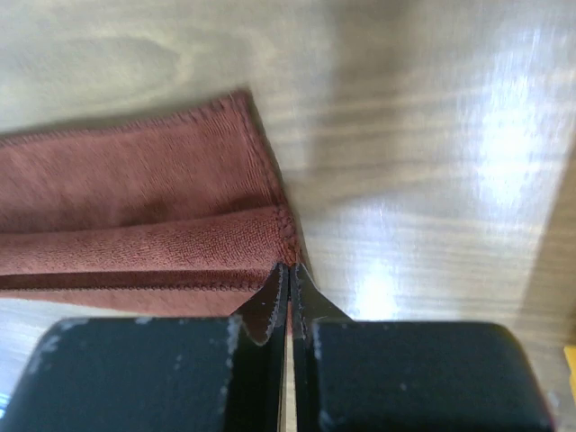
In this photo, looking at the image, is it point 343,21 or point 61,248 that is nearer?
point 343,21

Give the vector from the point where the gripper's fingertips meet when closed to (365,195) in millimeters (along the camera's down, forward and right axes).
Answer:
(-22, 9, 34)

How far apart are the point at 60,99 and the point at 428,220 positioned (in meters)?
0.195

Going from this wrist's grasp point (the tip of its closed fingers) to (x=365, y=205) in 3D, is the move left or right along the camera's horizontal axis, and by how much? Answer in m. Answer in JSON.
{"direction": "right", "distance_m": 0.034}

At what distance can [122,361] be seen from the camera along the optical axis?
0.031 meters

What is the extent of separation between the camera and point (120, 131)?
0.175 m

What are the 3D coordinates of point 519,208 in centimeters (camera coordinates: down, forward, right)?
(0.1, 13.7, 8.9)

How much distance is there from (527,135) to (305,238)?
103 millimetres

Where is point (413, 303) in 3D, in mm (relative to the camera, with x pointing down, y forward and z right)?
(50, 180, 62)

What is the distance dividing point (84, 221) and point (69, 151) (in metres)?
0.048

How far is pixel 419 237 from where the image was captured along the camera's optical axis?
0.158 metres

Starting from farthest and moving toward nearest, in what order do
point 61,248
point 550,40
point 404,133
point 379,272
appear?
1. point 61,248
2. point 379,272
3. point 404,133
4. point 550,40

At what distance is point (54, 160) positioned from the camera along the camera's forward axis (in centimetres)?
19.8

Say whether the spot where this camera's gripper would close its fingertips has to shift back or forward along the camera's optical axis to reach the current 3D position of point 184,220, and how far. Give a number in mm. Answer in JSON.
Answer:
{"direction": "forward", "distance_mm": 42}

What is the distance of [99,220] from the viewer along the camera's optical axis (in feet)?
0.694

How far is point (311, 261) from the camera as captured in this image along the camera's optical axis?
0.186 meters

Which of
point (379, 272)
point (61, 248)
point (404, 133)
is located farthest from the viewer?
point (61, 248)

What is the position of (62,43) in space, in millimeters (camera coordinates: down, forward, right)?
(-77, 168, -110)

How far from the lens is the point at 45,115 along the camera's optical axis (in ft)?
0.639

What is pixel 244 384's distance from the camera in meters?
0.044

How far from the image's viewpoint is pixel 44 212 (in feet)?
0.738

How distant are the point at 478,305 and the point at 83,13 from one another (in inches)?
8.86

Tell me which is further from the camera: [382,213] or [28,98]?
[28,98]

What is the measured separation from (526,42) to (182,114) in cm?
13.3

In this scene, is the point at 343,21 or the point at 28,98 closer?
the point at 343,21

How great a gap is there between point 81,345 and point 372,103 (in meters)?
0.129

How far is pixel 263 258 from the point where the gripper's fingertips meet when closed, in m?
0.031
